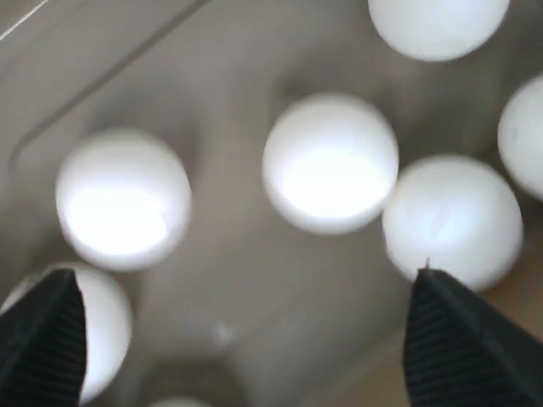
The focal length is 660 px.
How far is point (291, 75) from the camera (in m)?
0.222
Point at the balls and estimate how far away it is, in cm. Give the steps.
Location: (329, 162)
Opposite edges: (296, 227), (362, 99)
Span in the image = √((362 - 296)² + (227 - 99)²) = 144 px
Real span ≈ 4.3 cm
Depth = focal length · real span / span in the image = 660 · 4.3 / 144 = 19.7 cm
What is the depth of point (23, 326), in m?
0.092
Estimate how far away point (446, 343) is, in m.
0.098
